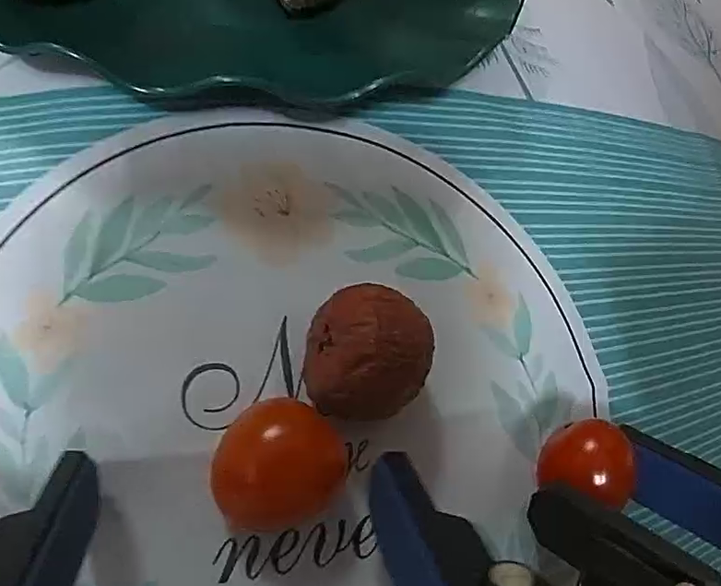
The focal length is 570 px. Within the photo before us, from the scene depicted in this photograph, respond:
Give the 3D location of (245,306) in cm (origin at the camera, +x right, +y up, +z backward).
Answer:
(-2.9, -0.4, -14.4)

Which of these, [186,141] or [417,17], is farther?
[417,17]

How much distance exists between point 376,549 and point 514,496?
0.146 ft

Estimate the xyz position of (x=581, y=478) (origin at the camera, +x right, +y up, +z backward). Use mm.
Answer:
(56, -43, -126)

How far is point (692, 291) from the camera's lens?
21.3 centimetres

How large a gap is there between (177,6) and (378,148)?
0.08 m

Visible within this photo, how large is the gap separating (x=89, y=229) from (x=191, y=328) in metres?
0.04

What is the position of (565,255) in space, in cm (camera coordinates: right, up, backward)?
(7.2, 1.3, -18.9)

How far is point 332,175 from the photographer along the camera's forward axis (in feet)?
0.55

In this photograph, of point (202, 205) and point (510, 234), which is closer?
point (202, 205)

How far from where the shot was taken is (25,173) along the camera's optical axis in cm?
13.5

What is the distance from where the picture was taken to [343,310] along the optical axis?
0.12m

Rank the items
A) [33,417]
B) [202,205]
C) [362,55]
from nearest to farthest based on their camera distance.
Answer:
1. [33,417]
2. [202,205]
3. [362,55]

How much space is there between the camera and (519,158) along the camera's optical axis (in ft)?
0.65

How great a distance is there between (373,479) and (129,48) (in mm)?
137

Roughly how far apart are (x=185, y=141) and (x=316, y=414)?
0.09 metres

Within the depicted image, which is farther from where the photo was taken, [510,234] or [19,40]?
[510,234]

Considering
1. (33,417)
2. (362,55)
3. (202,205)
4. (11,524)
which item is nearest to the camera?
(11,524)

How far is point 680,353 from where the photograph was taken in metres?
0.20

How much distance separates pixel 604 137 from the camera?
224 mm

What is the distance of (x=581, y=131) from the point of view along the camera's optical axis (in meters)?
0.22

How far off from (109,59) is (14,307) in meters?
0.07

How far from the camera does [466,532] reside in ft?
0.30
